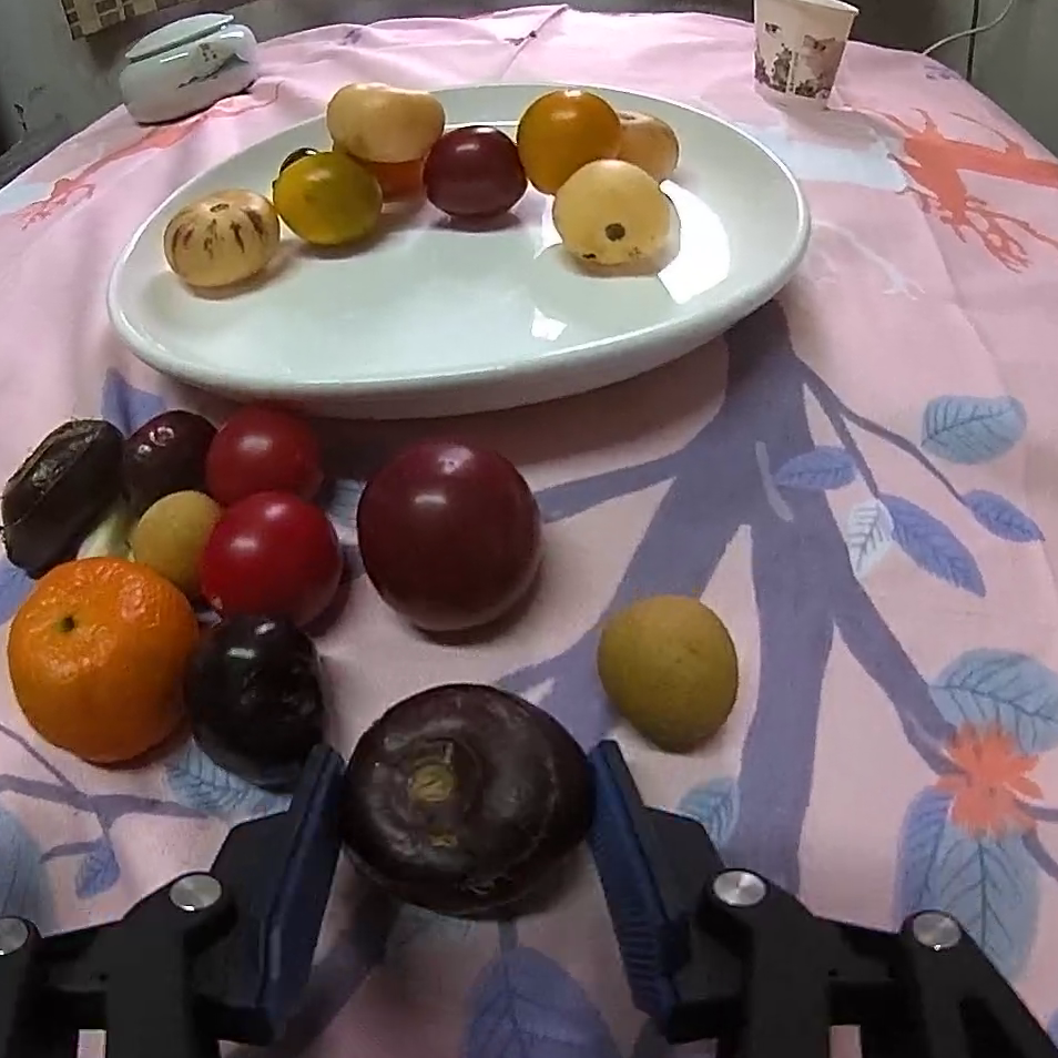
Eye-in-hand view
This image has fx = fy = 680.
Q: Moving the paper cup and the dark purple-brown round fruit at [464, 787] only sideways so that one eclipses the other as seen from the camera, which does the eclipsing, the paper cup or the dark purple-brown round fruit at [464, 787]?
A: the dark purple-brown round fruit
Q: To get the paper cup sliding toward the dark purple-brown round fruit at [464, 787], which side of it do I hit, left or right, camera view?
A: right
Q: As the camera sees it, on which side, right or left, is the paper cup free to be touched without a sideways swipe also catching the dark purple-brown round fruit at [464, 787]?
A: right
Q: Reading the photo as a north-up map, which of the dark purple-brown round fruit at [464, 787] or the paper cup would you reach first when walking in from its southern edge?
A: the dark purple-brown round fruit
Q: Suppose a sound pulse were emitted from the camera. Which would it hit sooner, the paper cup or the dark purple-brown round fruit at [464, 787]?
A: the dark purple-brown round fruit
